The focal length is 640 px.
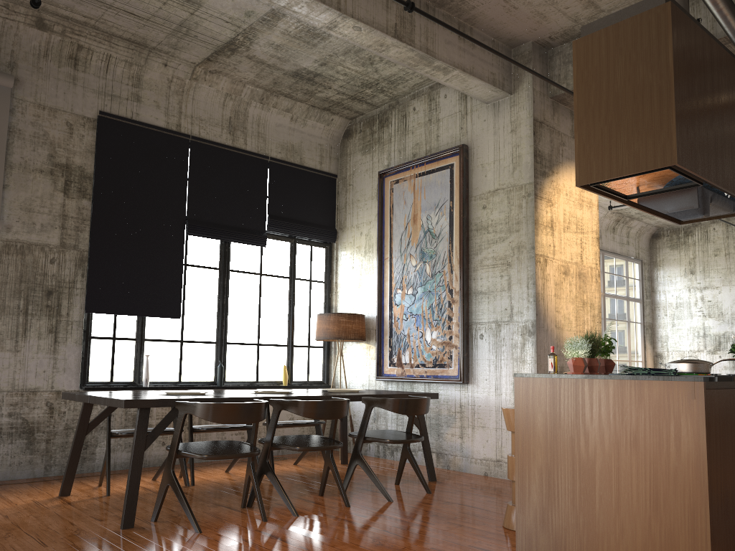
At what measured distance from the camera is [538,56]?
25.7ft

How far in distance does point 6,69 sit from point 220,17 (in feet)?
8.22

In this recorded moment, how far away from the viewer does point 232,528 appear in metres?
5.04

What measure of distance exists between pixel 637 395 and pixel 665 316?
49.3 ft

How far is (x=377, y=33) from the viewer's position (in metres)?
6.48

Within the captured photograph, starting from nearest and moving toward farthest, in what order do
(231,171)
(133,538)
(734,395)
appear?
1. (734,395)
2. (133,538)
3. (231,171)

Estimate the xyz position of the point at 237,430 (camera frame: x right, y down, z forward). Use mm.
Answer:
(-1516, 1561, 7402)

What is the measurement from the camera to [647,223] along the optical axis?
56.1 ft

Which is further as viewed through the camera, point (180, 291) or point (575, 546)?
point (180, 291)

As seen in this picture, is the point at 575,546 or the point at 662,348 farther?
the point at 662,348

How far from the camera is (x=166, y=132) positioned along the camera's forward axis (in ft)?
27.8

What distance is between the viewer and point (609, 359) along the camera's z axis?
4864 millimetres

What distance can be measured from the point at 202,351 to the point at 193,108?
3.34 meters

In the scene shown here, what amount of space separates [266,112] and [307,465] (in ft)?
16.9

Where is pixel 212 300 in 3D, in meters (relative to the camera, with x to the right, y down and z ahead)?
(-2.15, 0.06, 8.85)

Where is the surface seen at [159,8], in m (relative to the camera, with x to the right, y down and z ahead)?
(-2.34, -3.24, 7.15)

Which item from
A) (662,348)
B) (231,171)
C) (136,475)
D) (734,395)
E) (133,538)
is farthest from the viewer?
(662,348)

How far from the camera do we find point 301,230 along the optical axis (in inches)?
386

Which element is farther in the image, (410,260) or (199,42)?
(410,260)

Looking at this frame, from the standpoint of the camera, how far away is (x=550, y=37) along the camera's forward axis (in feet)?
25.2

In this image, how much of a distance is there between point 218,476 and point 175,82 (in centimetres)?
517

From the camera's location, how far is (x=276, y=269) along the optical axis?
960 centimetres

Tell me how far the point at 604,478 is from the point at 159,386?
19.7ft
